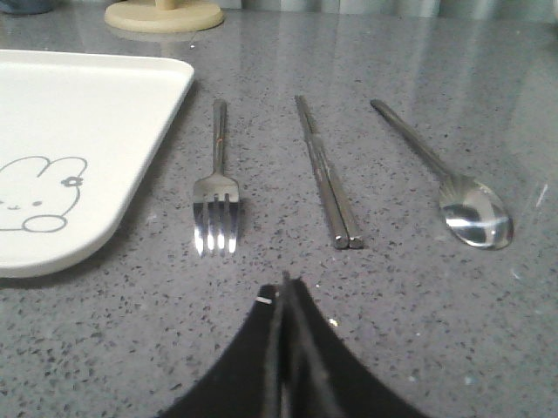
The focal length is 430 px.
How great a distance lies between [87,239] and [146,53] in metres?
0.32

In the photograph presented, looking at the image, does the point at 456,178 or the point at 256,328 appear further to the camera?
the point at 456,178

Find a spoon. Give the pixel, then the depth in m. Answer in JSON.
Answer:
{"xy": [454, 187], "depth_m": 0.256}

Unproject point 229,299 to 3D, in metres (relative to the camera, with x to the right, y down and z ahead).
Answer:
(-0.020, 0.042, 0.180)

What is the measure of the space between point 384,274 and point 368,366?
4.9cm

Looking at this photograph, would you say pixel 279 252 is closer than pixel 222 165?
Yes

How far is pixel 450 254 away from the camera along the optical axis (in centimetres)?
20.8

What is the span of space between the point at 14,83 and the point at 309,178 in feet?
0.90

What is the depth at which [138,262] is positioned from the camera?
196 millimetres

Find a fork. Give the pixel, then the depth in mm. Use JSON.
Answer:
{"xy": [217, 187], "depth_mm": 227}

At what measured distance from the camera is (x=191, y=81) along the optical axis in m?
0.36

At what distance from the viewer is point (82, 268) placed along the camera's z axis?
0.630 feet

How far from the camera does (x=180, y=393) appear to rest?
0.15m

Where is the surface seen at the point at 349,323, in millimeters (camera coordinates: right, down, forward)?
(29, 50, 173)

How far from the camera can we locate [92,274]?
18.9 cm

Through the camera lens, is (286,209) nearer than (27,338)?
No

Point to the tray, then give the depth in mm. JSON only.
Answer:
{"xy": [78, 147], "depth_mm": 277}

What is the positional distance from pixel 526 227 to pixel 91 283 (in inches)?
8.51

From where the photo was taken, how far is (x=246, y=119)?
0.33 m

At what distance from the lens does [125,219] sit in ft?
0.73
